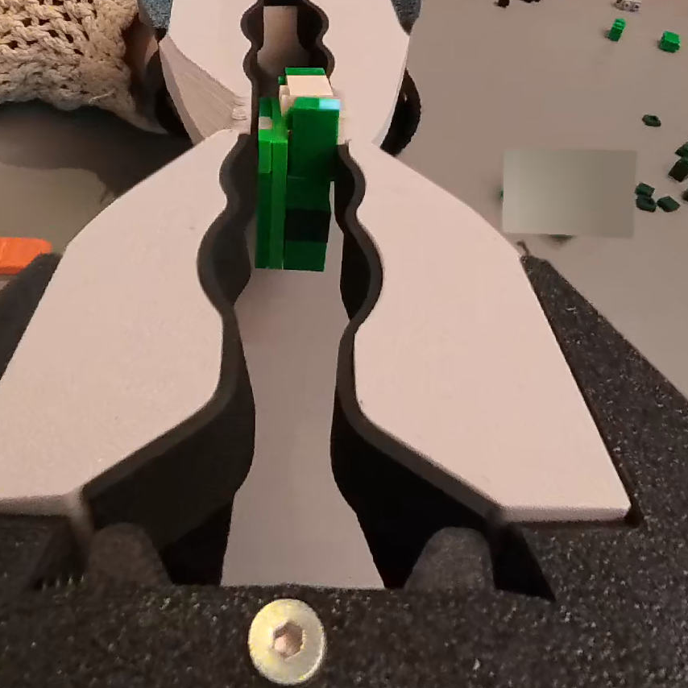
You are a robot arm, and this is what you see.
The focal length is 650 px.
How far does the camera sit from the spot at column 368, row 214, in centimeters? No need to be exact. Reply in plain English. From the viewpoint of this photo, the spot at column 368, row 214 is 10 centimeters away.
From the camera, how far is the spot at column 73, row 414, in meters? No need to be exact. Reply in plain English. Relative to the camera, the spot at column 73, row 414 sits at a depth of 0.07 meters.
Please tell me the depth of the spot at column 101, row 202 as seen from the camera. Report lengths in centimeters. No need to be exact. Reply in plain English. The z-distance from the camera to the spot at column 101, row 202 is 27 centimeters.
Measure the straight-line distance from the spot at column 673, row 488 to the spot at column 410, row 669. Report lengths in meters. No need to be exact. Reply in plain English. The straight-line distance between the spot at column 673, row 488 and the spot at column 410, row 669 is 0.03 meters.
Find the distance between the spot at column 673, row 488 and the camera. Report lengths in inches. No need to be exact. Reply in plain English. The depth of the spot at column 673, row 488 is 3 inches.
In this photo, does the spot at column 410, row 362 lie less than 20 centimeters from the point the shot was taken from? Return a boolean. true
